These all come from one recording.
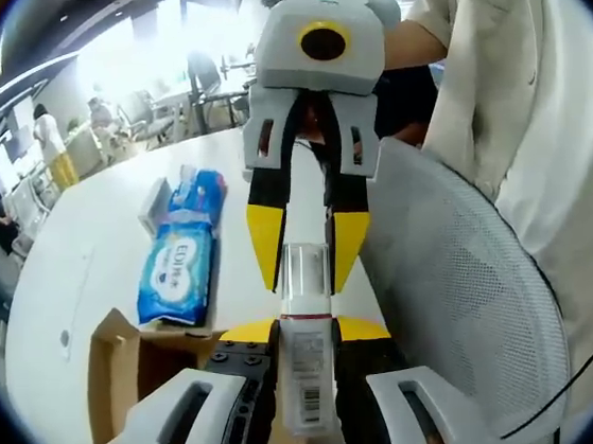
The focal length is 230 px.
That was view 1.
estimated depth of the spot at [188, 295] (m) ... 0.264
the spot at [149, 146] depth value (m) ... 2.319
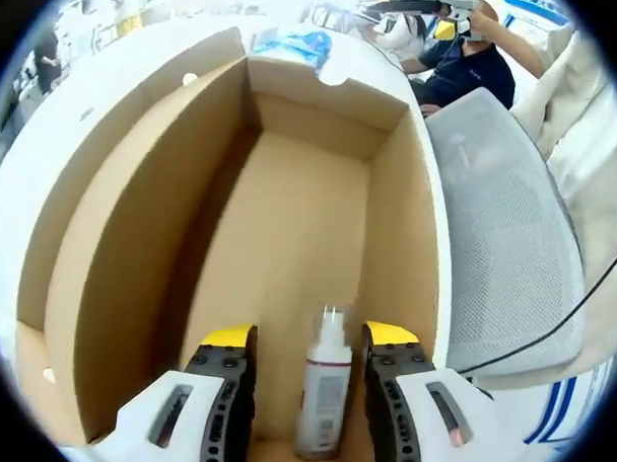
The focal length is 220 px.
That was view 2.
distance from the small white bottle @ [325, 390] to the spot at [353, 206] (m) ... 0.160
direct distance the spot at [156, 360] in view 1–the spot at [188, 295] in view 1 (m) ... 0.106
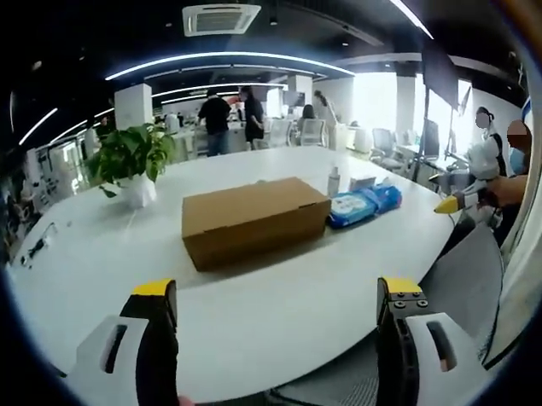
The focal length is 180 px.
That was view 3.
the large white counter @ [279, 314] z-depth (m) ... 0.237
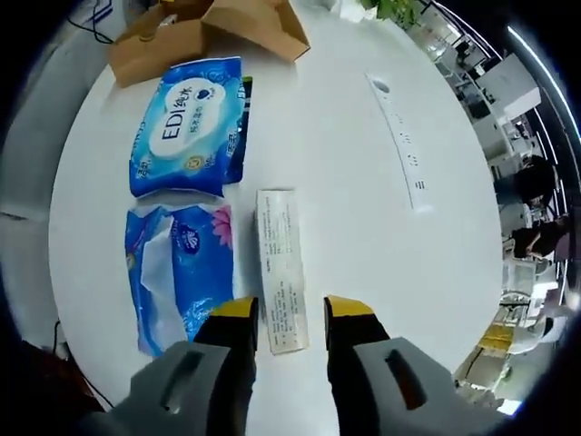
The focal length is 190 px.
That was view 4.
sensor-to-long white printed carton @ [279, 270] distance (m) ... 0.119
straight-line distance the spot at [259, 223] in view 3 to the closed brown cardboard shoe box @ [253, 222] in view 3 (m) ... 0.011
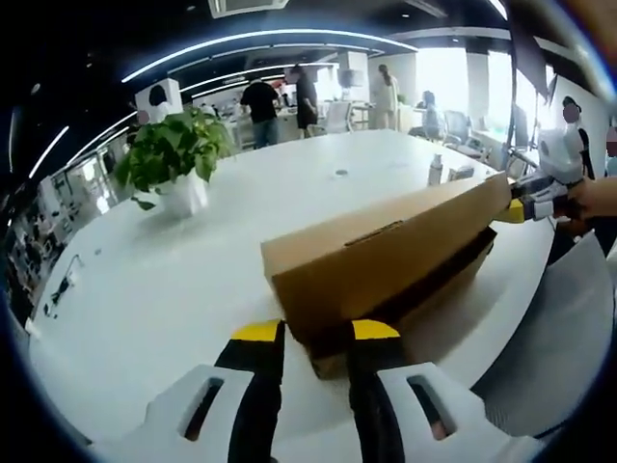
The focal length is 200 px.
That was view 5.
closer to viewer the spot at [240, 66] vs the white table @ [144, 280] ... white table @ [144, 280]
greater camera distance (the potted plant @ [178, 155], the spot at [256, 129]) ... spot at [256, 129]
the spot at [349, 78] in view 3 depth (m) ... 4.368
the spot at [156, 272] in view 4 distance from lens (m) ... 0.098
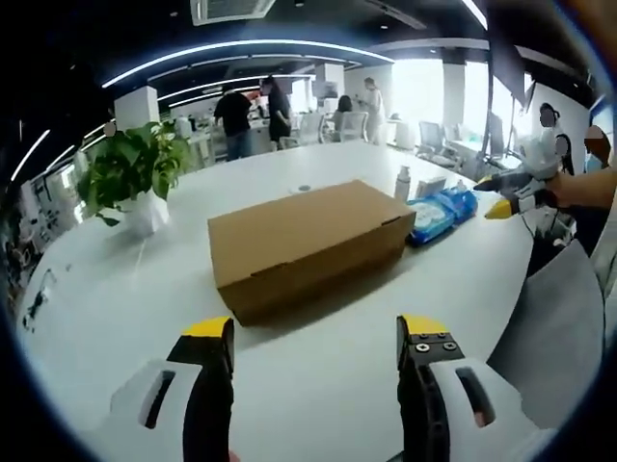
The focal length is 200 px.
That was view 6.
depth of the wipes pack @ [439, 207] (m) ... 0.414
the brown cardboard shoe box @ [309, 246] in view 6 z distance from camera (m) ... 0.236
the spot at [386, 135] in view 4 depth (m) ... 0.254
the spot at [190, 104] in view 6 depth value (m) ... 4.354
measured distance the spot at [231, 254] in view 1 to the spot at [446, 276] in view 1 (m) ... 0.311
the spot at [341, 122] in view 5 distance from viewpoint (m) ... 2.557
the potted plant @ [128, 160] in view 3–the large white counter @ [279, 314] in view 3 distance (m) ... 0.577
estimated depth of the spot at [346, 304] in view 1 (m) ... 0.276
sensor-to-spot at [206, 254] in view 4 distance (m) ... 0.121
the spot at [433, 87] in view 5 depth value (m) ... 3.484
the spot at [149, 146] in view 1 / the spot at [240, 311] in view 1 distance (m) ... 2.949
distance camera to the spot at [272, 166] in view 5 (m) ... 0.740
